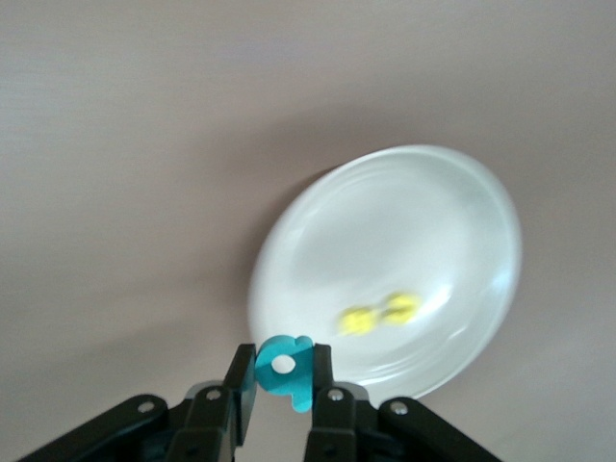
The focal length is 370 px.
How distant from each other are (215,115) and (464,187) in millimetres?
174

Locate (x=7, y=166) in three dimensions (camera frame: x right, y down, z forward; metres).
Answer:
(-0.166, -0.036, 0.202)

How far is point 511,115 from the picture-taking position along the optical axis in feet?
0.89

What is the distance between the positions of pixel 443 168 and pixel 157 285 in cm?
20.5

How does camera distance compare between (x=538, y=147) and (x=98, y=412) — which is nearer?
(x=98, y=412)

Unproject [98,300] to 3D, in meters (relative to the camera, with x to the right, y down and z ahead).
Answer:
(-0.134, 0.043, 0.234)

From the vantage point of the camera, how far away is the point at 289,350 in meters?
0.15

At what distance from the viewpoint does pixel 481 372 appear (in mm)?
335

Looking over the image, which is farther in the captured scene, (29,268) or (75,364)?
(75,364)

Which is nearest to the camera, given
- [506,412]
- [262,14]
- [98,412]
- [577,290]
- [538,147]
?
[262,14]

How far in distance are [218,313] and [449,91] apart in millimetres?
220

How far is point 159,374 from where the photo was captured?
10.17 inches

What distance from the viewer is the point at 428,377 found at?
11.90 inches

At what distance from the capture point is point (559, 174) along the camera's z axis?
29.6 cm

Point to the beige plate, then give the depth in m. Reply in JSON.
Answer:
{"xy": [404, 232], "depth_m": 0.269}

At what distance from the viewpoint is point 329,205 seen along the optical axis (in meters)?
0.24

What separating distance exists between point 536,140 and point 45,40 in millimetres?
324

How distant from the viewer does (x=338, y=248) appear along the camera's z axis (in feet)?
0.85
